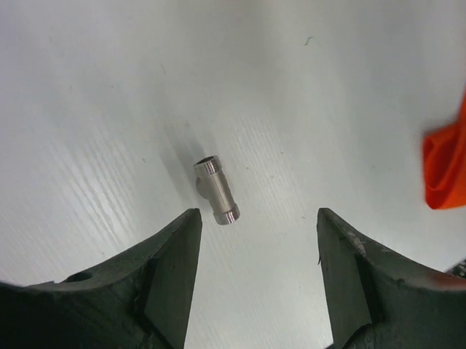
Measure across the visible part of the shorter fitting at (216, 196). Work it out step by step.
Actual span ≈ 5.4 cm
Edges: (202, 159), (227, 224)
Apparent span = √((227 - 202)² + (224 - 159)²) = 70 px
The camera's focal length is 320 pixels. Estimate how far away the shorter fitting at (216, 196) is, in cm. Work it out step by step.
Distance = focal length · actual span / apparent span = 320 · 5.4 / 70 = 24.7 cm
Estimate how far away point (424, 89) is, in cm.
31.3
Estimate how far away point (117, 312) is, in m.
0.07
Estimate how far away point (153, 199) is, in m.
0.25
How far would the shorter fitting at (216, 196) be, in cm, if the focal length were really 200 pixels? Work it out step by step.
Distance = focal length · actual span / apparent span = 200 · 5.4 / 70 = 15.4 cm
